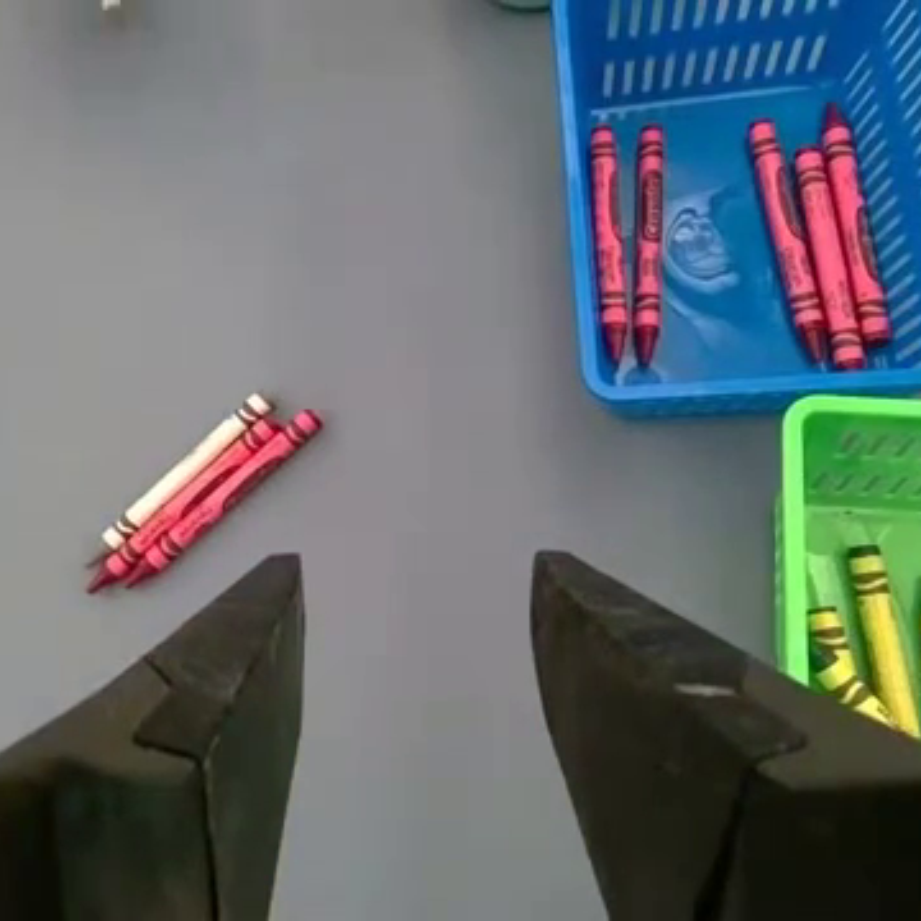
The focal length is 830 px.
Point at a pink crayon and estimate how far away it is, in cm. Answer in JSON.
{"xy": [211, 510], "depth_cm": 29.6}
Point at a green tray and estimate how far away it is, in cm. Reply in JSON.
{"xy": [912, 472], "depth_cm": 23.3}
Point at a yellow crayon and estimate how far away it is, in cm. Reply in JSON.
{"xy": [871, 584], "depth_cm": 24.3}
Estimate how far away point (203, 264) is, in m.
0.34
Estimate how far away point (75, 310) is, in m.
0.34
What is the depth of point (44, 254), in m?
0.35
